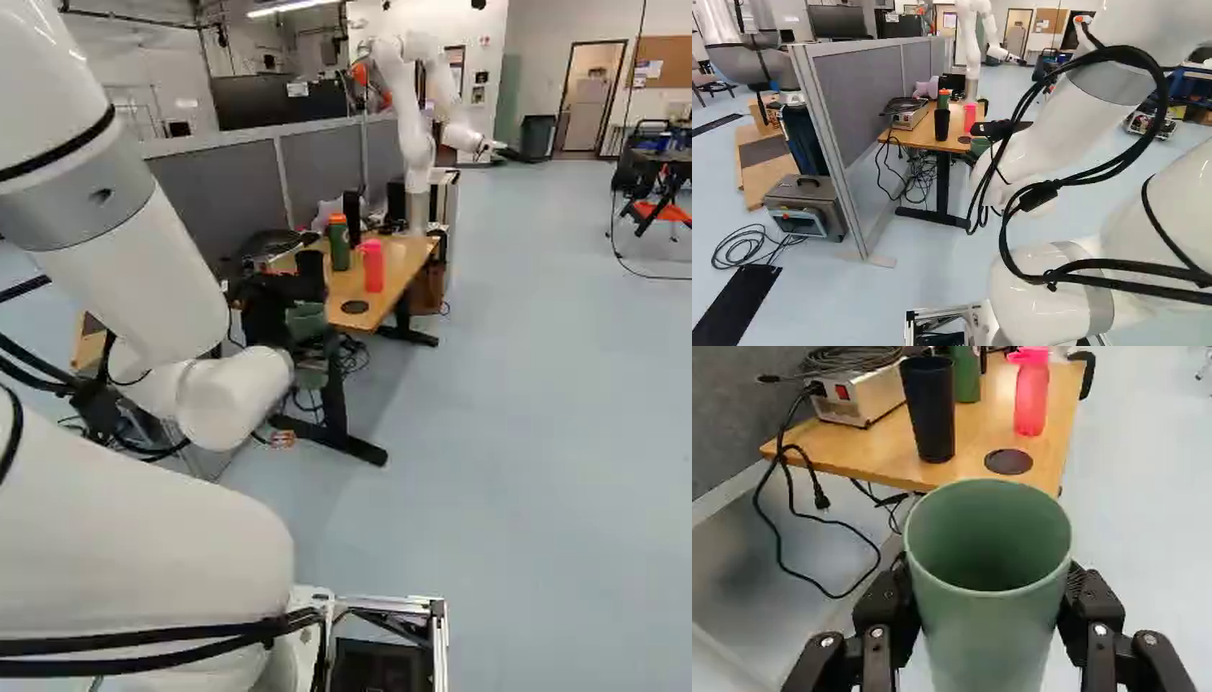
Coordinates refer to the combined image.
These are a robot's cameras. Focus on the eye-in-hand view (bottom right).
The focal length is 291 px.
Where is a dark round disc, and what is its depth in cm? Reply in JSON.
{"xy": [1006, 462], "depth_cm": 55.2}
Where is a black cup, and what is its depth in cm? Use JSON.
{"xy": [929, 408], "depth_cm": 47.1}
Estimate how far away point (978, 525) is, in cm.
16.8
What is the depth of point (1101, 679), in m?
0.102
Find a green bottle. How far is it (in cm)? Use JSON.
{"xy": [964, 360], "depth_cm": 69.7}
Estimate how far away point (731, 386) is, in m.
0.551
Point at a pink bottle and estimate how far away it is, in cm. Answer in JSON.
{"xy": [1031, 397], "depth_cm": 58.7}
